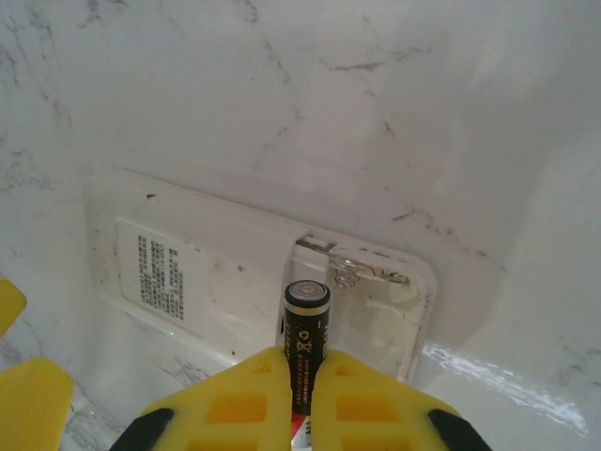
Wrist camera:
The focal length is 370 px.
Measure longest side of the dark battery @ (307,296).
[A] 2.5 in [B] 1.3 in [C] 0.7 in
[B] 1.3 in

